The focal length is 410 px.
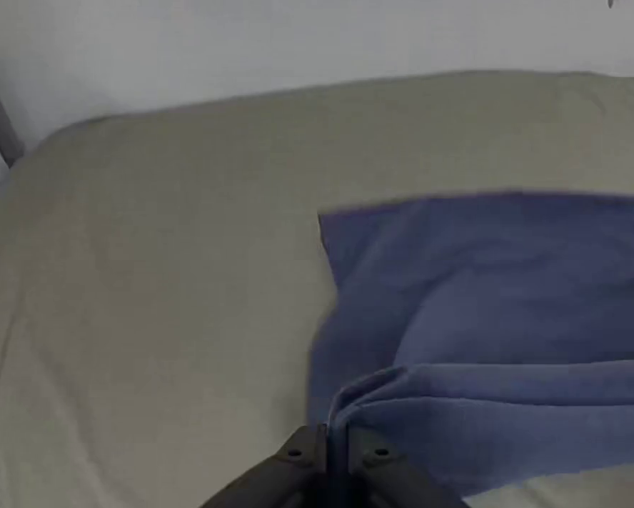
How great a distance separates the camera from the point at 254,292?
0.363 metres

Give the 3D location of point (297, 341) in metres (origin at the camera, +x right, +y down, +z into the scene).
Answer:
(-0.016, 0.069, 0.315)

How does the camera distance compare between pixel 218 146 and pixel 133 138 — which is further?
pixel 133 138

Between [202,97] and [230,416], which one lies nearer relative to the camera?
[230,416]

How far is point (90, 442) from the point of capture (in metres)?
0.268

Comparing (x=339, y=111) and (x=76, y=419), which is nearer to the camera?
(x=76, y=419)

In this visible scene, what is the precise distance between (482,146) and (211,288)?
0.394 m

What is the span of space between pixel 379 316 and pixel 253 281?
5.20 inches

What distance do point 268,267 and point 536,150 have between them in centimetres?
39.1

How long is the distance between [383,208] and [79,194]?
0.486 m

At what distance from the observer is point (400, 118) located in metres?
0.609

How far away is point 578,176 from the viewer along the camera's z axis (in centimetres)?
43.2

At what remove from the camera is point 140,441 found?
0.266 metres

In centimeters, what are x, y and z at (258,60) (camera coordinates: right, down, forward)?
(-13.6, -43.3, 83.8)

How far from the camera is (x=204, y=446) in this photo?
0.850 ft

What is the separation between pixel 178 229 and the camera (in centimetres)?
45.7

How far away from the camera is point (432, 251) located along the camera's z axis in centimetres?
33.7

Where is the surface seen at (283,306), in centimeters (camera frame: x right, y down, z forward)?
(-2.9, 4.5, 34.5)

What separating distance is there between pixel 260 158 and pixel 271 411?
0.383m

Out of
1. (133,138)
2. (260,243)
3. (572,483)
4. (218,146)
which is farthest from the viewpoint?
(133,138)

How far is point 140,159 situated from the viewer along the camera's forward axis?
636mm

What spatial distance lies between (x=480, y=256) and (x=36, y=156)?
0.928 metres

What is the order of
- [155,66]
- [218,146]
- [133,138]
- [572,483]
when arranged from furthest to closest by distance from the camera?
[155,66] > [133,138] > [218,146] > [572,483]
